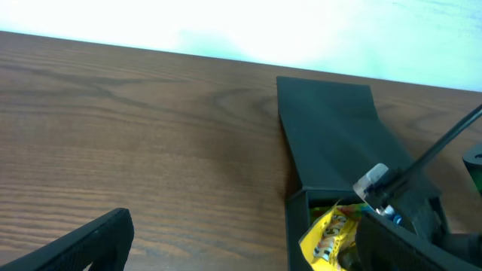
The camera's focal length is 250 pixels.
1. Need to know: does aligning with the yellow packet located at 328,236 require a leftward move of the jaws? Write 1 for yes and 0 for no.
0
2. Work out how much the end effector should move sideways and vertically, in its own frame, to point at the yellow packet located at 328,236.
right: 105mm, then down: 169mm
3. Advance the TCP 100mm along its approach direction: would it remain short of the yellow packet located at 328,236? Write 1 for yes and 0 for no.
1
